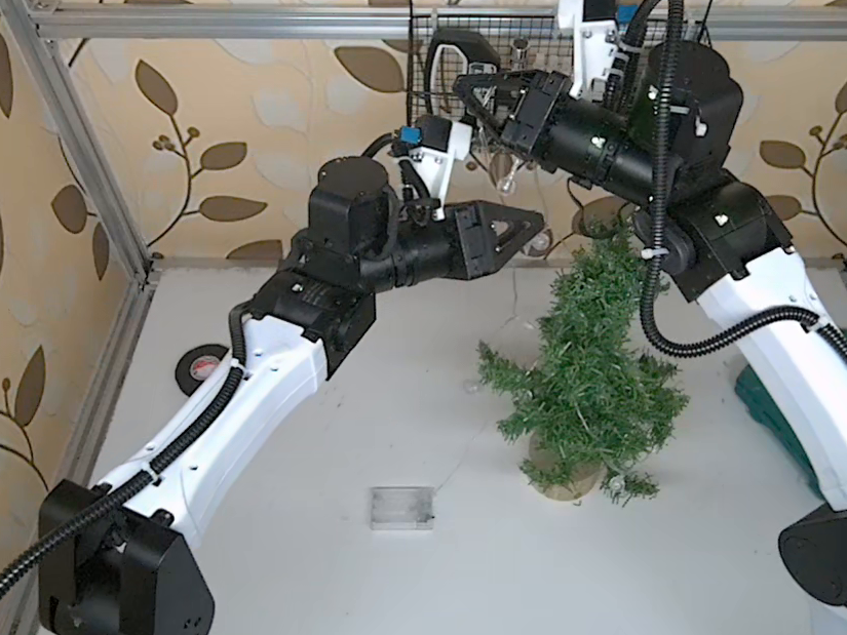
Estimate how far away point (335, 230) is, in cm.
58.8
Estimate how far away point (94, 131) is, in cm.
109.2
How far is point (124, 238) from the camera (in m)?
1.21
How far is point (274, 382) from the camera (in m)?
0.54
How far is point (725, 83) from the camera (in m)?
0.51
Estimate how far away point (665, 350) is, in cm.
52.7
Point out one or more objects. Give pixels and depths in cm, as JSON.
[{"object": "aluminium frame post", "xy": [20, 12], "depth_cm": 92.1}]
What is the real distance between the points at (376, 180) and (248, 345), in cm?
16.1
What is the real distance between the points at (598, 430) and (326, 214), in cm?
37.1
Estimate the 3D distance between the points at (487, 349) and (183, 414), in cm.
46.1
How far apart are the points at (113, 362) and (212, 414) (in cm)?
76.7
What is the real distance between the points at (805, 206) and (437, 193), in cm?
77.2
